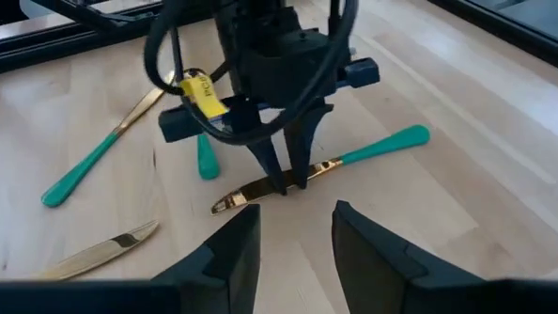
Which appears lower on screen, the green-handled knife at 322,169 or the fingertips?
The fingertips are lower in the picture.
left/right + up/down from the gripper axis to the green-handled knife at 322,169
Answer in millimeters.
The gripper should go 38 mm to the right and 47 mm down.
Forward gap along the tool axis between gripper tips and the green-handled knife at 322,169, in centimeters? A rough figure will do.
I'd say 18 cm.
